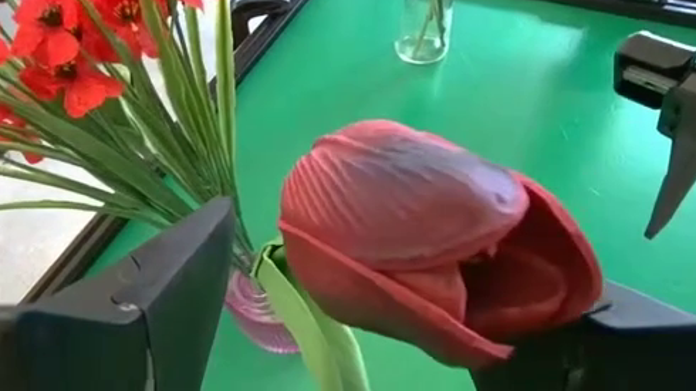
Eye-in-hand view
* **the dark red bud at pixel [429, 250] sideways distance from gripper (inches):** right: 0.3
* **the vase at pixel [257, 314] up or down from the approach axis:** down
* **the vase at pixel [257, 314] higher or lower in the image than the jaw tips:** lower
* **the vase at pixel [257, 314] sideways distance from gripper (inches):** left: 1.2
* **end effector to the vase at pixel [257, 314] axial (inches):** 5.1
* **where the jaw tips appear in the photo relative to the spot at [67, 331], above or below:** above
